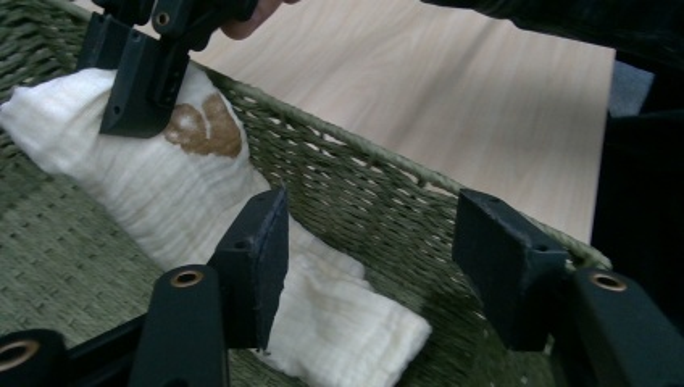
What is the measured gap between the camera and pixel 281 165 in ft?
0.725

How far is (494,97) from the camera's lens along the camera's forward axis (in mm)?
382

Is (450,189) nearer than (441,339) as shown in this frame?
Yes

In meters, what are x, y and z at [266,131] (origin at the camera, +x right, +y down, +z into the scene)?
(-0.044, -0.036, 0.203)

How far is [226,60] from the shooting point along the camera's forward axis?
0.377 meters

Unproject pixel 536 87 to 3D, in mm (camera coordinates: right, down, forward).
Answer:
(222, -121, 398)

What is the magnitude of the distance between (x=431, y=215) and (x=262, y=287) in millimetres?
129

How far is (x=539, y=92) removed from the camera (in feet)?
1.290

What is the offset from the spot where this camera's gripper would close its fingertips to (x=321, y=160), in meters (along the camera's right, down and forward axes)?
(-0.021, -0.026, 0.082)

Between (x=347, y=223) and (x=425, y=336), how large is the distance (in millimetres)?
84

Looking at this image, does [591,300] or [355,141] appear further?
[355,141]

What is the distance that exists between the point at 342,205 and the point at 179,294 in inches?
6.39

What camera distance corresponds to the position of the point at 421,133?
345 mm

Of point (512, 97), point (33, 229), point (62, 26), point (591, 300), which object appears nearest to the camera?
point (591, 300)

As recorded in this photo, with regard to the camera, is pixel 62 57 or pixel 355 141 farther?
pixel 62 57

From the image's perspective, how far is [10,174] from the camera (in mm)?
276

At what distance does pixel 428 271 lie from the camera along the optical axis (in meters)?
0.229

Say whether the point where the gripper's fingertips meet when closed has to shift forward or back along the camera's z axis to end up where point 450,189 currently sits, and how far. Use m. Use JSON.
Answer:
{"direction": "forward", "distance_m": 0.050}

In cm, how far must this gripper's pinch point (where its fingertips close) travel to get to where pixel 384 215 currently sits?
9.4

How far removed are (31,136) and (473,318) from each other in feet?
0.846

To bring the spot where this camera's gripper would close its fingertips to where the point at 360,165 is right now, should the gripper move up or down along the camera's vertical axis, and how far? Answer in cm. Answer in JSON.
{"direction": "up", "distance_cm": 2.2}

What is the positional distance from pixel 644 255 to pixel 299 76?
41.0 cm

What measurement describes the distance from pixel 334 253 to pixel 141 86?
16.4 cm

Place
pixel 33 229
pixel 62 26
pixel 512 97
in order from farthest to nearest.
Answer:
pixel 512 97
pixel 33 229
pixel 62 26

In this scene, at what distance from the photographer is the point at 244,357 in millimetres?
224

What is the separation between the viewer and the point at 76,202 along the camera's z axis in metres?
0.270

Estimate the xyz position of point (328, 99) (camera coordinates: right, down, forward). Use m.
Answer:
(-0.014, -0.097, 0.359)
